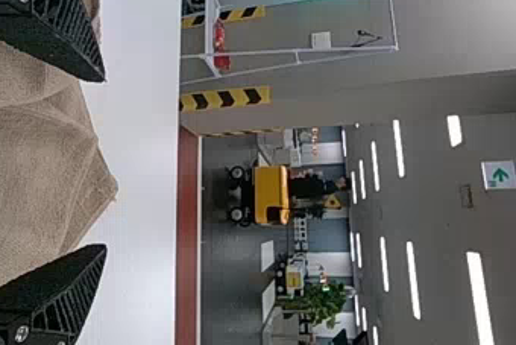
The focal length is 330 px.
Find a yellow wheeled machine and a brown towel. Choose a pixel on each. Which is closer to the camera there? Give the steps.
Yellow wheeled machine: pixel (263, 181), depth ~ 421.2 cm
Brown towel: pixel (40, 184), depth ~ 30.2 cm
Compare the depths: 30.2 < 421.2
Answer: brown towel
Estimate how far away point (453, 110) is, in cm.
251.6
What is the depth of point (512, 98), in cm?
227.7
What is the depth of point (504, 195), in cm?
287.7
